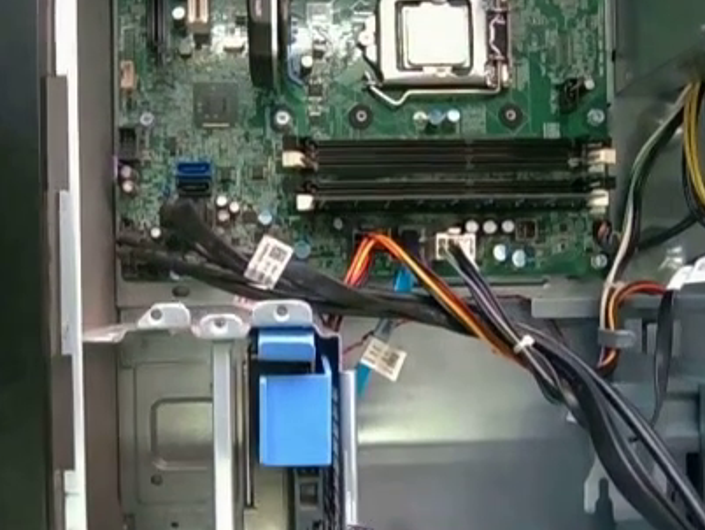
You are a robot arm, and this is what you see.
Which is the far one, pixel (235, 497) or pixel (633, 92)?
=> Pixel (633, 92).
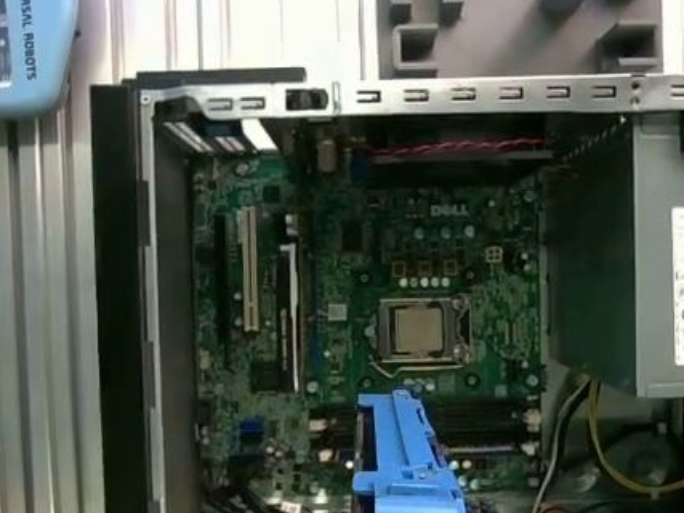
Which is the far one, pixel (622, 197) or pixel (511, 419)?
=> Pixel (511, 419).
